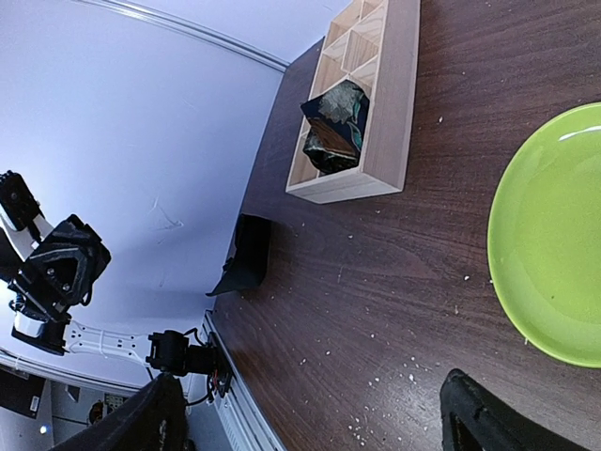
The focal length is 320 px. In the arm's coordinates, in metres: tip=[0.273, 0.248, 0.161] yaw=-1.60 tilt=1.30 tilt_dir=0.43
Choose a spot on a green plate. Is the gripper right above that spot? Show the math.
Green plate: at (546, 213)
Going straight down, the gripper lands at: (511, 379)
Offset right in the image ≈ 0.059 m
Offset up in the image ≈ 0.090 m
Image right, in the arm's axes = (cos(yaw), sin(yaw)) = (cos(-1.60), sin(-1.60)) = (-0.029, -1.000)
Image up, in the arm's axes = (-sin(yaw), cos(yaw)) = (1.000, -0.029)
Move = offset right × image right + offset up × image up = 0.059 × (-0.029, -1.000) + 0.090 × (1.000, -0.029) = (0.088, -0.062) m
Goal = tip + move = (0.273, 0.248) + (0.088, -0.062) = (0.361, 0.186) m
Length of the move = √(0.088² + (-0.062)²) = 0.108 m
Lined up (within 0.02 m)? 0.108 ≥ 0.02, so no
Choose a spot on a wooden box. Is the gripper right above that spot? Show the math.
Wooden box: at (370, 44)
Going straight down, the gripper lands at: (511, 379)
Offset right in the image ≈ -0.005 m
Offset up in the image ≈ 0.415 m
Image right, in the arm's axes = (cos(yaw), sin(yaw)) = (cos(-1.60), sin(-1.60)) = (-0.029, -1.000)
Image up, in the arm's axes = (-sin(yaw), cos(yaw)) = (1.000, -0.029)
Move = offset right × image right + offset up × image up = -0.005 × (-0.029, -1.000) + 0.415 × (1.000, -0.029) = (0.415, -0.007) m
Goal = tip + move = (0.273, 0.248) + (0.415, -0.007) = (0.688, 0.241) m
Length of the move = √(0.415² + (-0.007)²) = 0.415 m
Lined up (within 0.02 m)? 0.415 ≥ 0.02, so no
